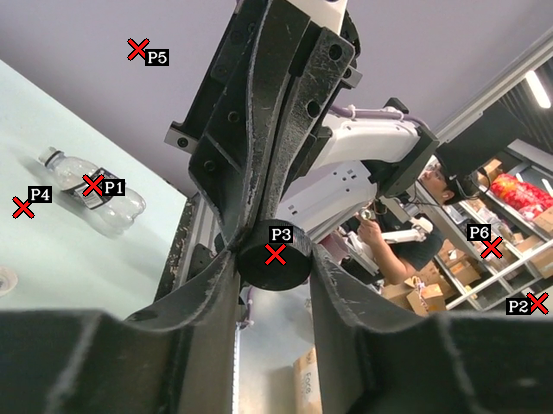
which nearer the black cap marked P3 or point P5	The black cap marked P3
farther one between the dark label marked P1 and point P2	Point P2
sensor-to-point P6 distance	382.3 cm
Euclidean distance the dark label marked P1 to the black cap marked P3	43.6 cm
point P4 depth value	42.3 cm
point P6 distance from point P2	70.5 cm
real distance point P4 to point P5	38.4 cm
